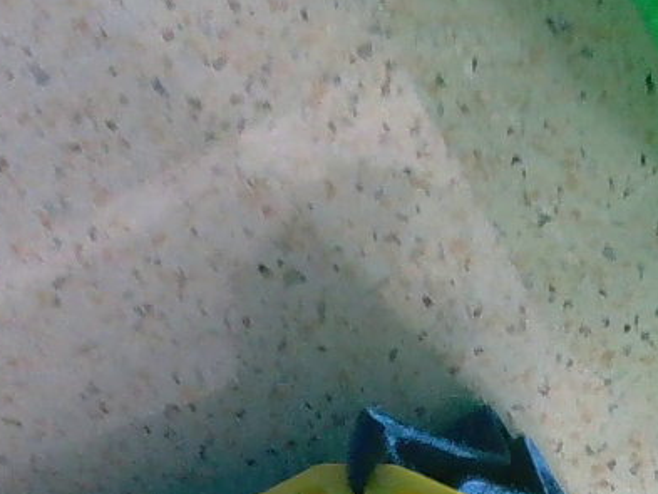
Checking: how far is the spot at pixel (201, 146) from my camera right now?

Roughly 6.0 inches.

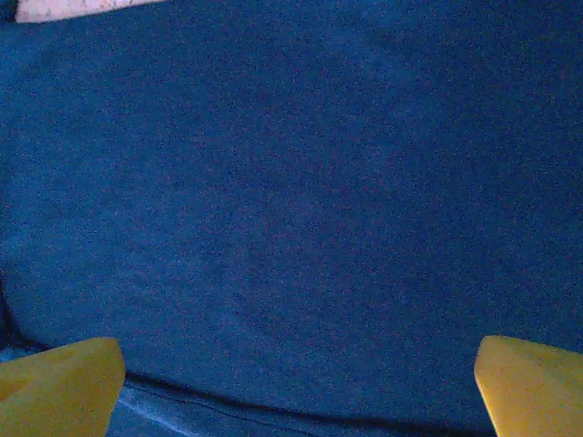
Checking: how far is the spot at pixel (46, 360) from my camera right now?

Roughly 3.0 inches.

